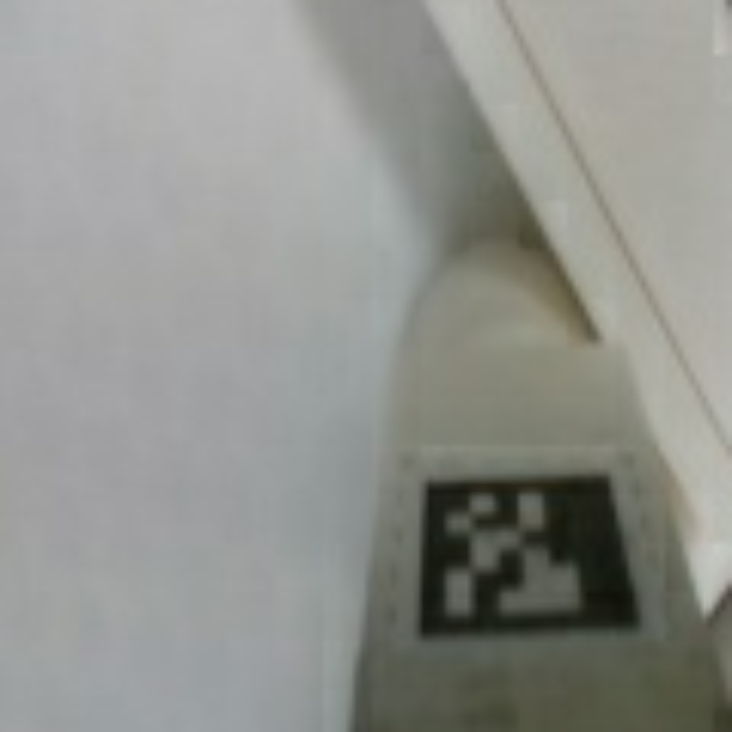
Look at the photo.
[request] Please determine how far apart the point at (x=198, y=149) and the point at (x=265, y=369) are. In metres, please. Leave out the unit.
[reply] 0.022
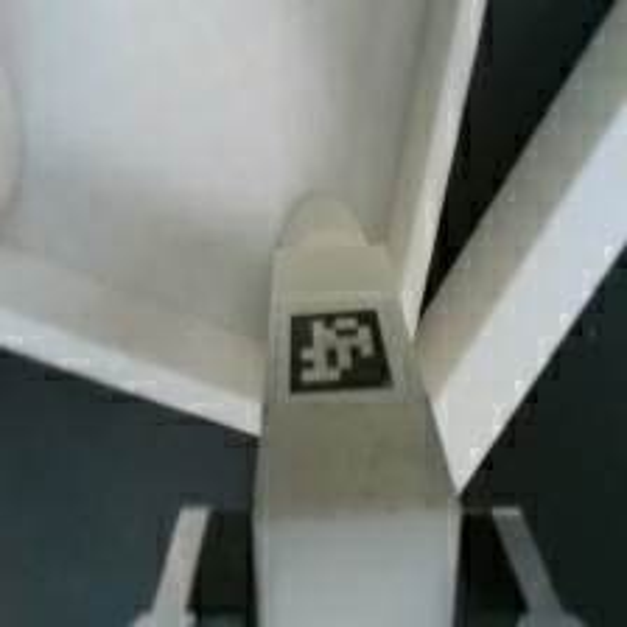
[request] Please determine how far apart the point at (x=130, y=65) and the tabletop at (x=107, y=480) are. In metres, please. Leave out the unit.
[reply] 0.086
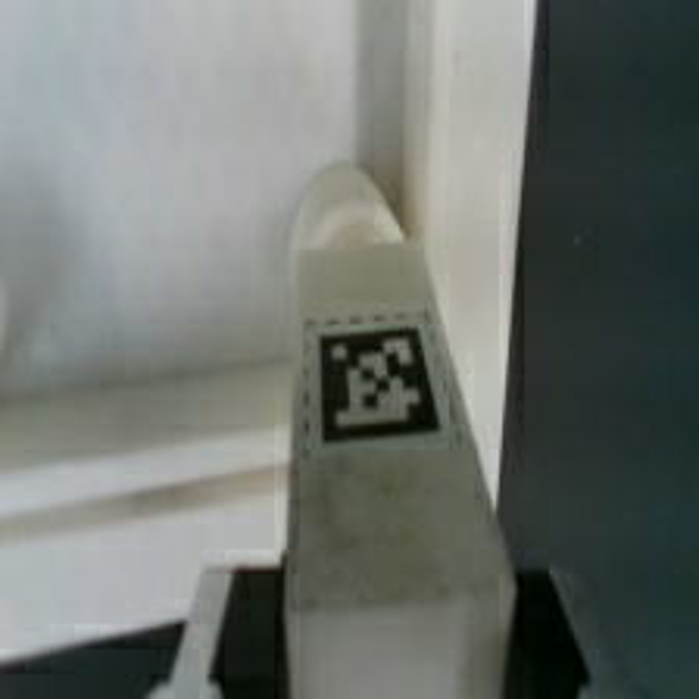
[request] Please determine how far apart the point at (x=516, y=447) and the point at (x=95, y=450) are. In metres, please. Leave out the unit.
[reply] 0.142
